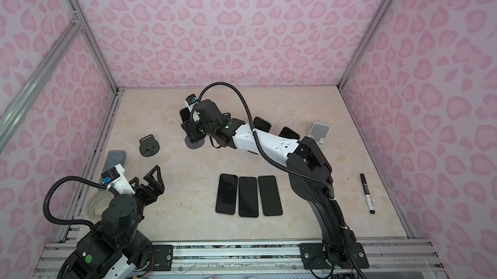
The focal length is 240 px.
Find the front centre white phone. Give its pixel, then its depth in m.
(271, 204), 0.848 m
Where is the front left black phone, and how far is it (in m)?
(249, 184), 0.895 m
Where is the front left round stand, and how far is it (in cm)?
(148, 147), 96.1 cm
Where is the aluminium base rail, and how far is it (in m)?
(208, 256), 0.763 m
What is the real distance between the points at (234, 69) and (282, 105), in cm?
28.9
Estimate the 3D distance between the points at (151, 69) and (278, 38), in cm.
61.8
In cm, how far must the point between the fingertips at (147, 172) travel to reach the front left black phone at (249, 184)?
38.7
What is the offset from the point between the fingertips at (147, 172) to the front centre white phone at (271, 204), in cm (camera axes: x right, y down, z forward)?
40.8, 14.7, 12.3
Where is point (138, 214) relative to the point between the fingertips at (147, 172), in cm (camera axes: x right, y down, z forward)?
1.6, 6.9, -13.3
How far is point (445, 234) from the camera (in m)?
0.732
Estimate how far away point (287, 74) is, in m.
1.207
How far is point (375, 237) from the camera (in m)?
0.806
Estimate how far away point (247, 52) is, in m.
1.107
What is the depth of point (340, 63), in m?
1.162
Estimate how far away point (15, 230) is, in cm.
66.9
